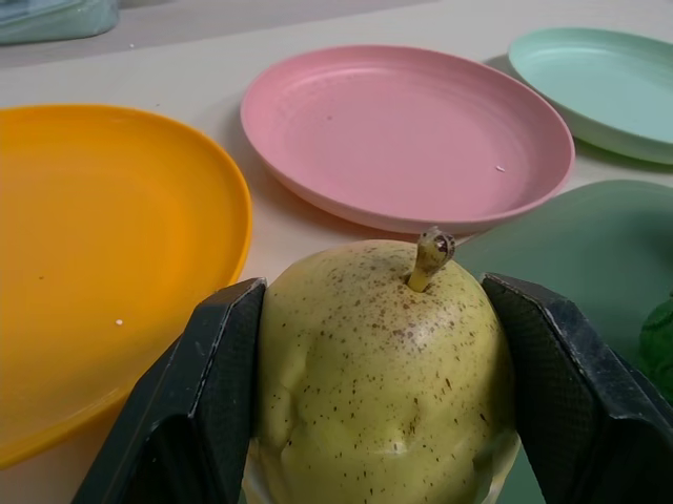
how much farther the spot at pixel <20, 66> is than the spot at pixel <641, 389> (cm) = 25
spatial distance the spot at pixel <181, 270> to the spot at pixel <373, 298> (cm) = 13
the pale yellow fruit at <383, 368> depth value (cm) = 7
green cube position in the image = Not in frame
